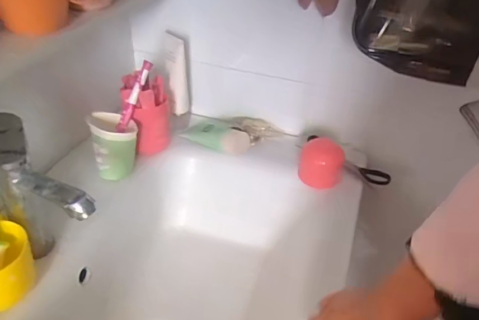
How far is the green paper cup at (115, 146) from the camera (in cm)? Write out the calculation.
Opposite edges: (111, 112), (111, 180)
Physical size ≈ 10.9 cm
Apparent size = 180 − 112 = 68 px
Focal length ≈ 430 px
Depth = focal length × physical size ÷ apparent size = 430 × 10.9 ÷ 68 = 68.9 cm
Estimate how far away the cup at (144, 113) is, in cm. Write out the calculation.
Opposite edges: (135, 71), (159, 152)
Physical size ≈ 14.2 cm
Apparent size = √((159 − 135)² + (152 − 71)²) = 84 px
Depth = focal length × physical size ÷ apparent size = 430 × 14.2 ÷ 84 = 72.7 cm
